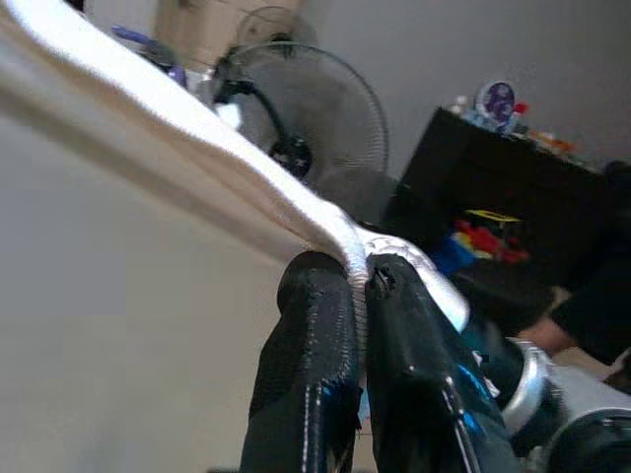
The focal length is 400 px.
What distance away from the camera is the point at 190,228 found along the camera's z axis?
0.115 m

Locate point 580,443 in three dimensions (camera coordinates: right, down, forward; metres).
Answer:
(0.132, 0.103, 0.205)

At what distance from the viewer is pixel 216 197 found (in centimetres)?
9.9

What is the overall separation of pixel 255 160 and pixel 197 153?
13mm

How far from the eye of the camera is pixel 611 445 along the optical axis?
20.3 cm

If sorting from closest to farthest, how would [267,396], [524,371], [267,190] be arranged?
[267,396] → [267,190] → [524,371]

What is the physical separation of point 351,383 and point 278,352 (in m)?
0.013

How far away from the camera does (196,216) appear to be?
11.1 cm

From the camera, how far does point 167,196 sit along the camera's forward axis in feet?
0.360

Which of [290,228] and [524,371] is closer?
[290,228]

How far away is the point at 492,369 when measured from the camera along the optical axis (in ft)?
0.690

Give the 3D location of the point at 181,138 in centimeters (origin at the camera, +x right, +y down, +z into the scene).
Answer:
(-2.9, -2.1, 8.4)

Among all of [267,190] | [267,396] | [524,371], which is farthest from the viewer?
[524,371]

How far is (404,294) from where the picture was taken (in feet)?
0.249

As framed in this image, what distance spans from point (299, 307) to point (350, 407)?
19 millimetres

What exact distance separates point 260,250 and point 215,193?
0.018 metres

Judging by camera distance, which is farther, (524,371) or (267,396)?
(524,371)

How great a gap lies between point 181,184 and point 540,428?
0.219 m

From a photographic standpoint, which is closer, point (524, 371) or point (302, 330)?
point (302, 330)

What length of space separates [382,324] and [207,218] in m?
0.059

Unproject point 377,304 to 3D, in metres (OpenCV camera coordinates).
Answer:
(0.011, 0.012, 0.077)

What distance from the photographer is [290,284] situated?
0.081m

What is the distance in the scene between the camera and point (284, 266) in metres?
0.098
